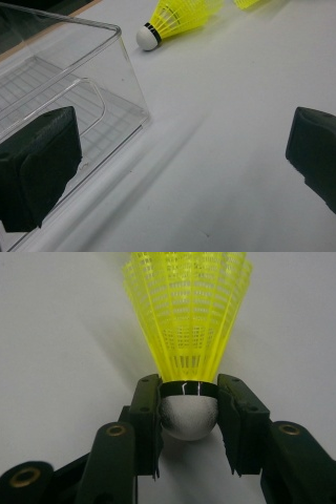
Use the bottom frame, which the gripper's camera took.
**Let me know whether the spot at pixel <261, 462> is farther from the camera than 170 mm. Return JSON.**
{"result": false}

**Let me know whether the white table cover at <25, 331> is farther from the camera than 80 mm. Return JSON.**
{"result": true}

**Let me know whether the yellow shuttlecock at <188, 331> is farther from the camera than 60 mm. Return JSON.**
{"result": true}

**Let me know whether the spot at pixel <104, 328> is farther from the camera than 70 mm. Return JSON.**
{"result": true}

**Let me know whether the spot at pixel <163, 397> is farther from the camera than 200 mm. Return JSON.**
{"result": false}

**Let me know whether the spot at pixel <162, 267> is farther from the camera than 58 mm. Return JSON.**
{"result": true}

